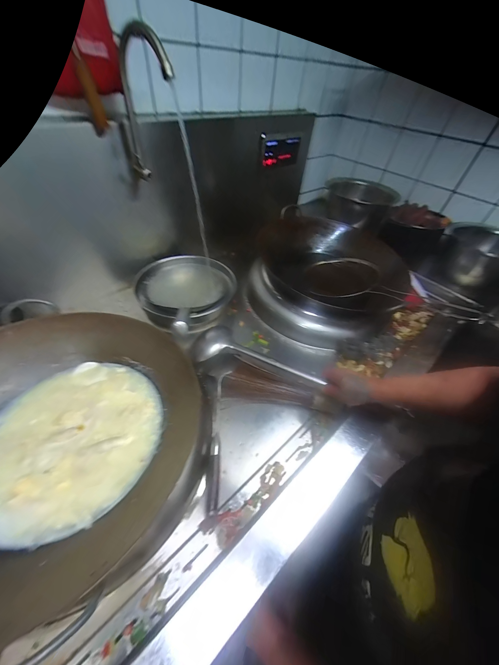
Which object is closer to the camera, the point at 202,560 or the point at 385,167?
the point at 202,560

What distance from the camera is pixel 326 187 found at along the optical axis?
1.07m

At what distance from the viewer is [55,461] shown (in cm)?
42.1

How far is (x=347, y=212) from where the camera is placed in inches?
36.54

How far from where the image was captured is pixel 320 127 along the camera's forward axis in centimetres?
76.1

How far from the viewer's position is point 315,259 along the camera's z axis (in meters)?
0.89

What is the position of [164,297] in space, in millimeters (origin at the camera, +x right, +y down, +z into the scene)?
(-253, -103, 716)

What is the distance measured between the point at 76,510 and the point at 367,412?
0.58 meters

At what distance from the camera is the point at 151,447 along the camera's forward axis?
0.46 metres

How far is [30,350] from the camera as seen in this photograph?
0.51m

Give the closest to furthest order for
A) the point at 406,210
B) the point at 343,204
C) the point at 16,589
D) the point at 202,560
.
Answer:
the point at 16,589, the point at 202,560, the point at 406,210, the point at 343,204

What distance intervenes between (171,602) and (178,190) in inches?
36.54

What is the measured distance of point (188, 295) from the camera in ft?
2.38

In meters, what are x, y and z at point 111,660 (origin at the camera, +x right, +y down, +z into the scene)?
(-0.191, 0.455, 0.335)

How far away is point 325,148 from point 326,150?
0.02 meters

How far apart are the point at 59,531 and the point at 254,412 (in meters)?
0.39

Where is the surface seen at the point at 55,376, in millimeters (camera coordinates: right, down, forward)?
(-419, 96, 522)

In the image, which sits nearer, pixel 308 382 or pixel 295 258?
pixel 308 382

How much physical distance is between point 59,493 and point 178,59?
0.97 m

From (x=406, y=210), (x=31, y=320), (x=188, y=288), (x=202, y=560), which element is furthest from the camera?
(x=406, y=210)

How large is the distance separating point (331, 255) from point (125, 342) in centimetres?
73.9

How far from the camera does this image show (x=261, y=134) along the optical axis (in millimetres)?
718

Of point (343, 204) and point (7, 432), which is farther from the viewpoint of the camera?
point (343, 204)
